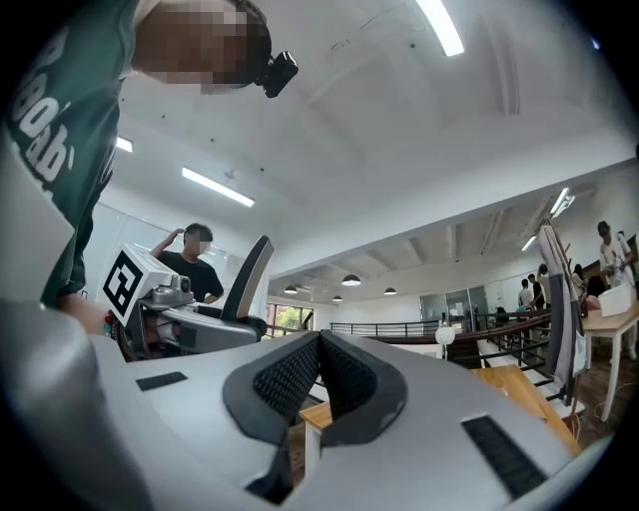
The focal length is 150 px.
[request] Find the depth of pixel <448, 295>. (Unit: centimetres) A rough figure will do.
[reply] 515 centimetres.
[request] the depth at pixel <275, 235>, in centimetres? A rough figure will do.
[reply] Somewhere near 397 centimetres.
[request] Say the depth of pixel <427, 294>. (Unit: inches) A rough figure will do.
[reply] It's 220 inches away.
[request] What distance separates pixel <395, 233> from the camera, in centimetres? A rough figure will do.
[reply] Close to 167 centimetres.
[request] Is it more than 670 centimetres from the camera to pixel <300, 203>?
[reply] no
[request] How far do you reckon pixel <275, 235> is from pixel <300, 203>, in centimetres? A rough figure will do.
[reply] 118 centimetres
